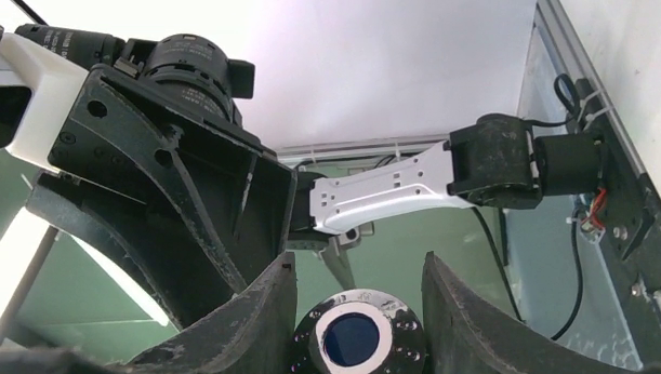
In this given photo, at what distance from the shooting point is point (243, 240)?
0.216m

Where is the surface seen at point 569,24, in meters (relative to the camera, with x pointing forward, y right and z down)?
(0.536, 0.283, -0.193)

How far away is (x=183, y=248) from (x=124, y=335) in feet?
6.830

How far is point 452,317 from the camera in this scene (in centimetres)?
9.6

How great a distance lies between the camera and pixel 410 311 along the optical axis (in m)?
0.121

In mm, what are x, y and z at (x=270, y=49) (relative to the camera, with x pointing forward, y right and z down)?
(747, -91, -214)

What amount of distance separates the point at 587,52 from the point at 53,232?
898 millimetres

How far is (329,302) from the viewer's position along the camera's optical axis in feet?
0.417

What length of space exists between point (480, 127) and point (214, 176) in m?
0.306

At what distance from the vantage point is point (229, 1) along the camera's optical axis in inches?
27.24

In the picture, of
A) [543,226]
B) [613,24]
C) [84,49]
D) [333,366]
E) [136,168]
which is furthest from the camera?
[543,226]

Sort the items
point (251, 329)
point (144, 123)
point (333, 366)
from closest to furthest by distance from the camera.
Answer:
point (251, 329) < point (333, 366) < point (144, 123)

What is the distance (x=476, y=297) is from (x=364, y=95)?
72.5cm

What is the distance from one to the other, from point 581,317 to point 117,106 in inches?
21.37

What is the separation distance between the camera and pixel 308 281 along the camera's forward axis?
1647 millimetres

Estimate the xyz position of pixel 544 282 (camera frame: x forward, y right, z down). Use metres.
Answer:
(0.682, 0.327, 0.146)

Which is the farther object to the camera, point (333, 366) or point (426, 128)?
point (426, 128)

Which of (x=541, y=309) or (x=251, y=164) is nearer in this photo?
(x=251, y=164)

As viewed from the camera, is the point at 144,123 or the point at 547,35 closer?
the point at 144,123

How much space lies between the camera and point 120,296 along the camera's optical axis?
1.855 meters

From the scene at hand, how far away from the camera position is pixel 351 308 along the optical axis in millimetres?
123

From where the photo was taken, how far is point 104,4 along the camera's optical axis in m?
0.710

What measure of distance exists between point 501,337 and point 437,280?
3.8 cm
